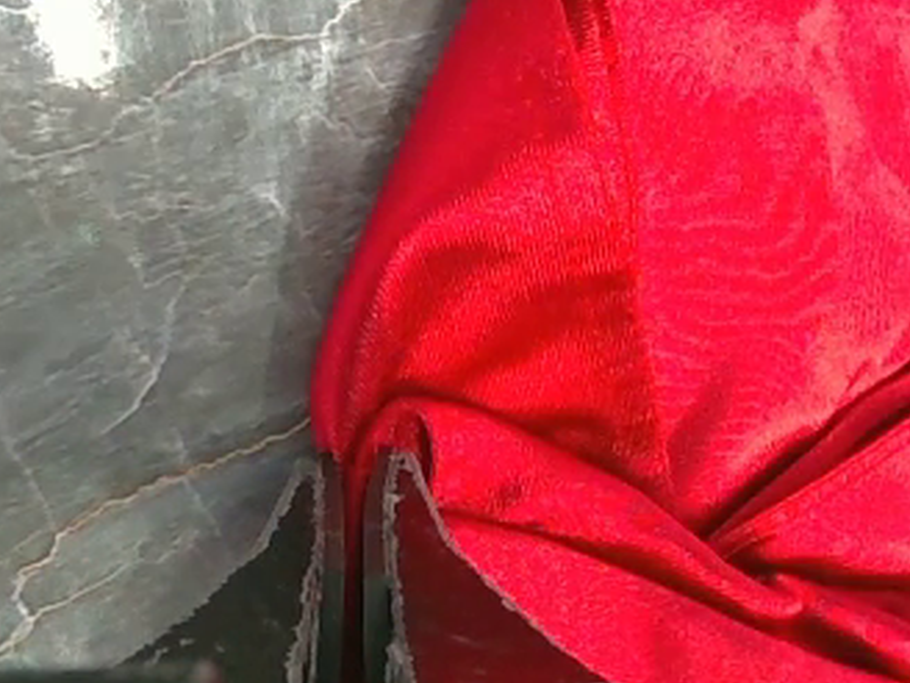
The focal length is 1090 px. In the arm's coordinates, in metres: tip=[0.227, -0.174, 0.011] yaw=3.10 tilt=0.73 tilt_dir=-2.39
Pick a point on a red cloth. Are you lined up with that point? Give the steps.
Red cloth: at (794, 223)
Where the gripper would land if lowered straight down: (341, 467)
Error right in the picture ≈ 0.089 m
Error up in the picture ≈ 0.023 m
Picture right, in the arm's axes = (cos(yaw), sin(yaw)) = (cos(3.10), sin(3.10)) = (-0.999, 0.042)
Picture up, in the arm's axes = (-sin(yaw), cos(yaw)) = (-0.042, -0.999)
Move = error right × picture right + error up × picture up = 0.089 × (-0.999, 0.042) + 0.023 × (-0.042, -0.999) = (-0.090, -0.019) m
Goal = tip + move = (0.227, -0.174) + (-0.090, -0.019) = (0.137, -0.193) m
Distance to move = √((-0.090)² + (-0.019)²) = 0.092 m
Lined up (within 0.02 m)? 0.092 ≥ 0.02, so no
